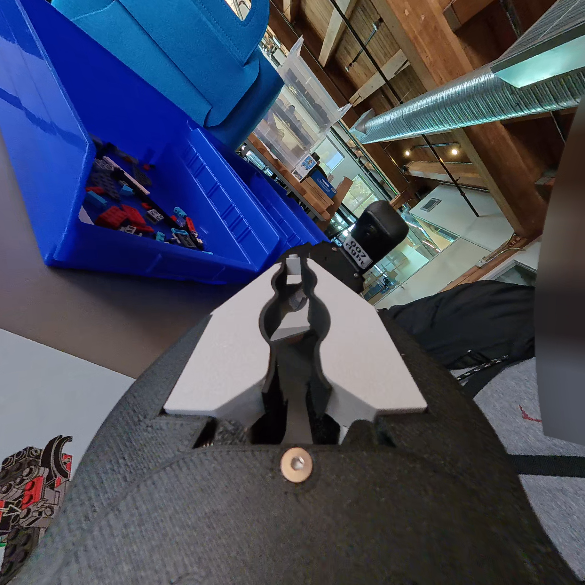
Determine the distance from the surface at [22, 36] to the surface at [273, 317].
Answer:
Roughly 30.2 cm.
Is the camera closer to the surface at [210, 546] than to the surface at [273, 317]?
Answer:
Yes
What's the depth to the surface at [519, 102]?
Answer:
192.6 cm or so.
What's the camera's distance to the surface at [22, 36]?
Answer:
Around 19.9 cm.
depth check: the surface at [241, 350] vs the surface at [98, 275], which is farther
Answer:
That's the surface at [98, 275].
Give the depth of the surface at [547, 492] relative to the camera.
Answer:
24.6 cm.
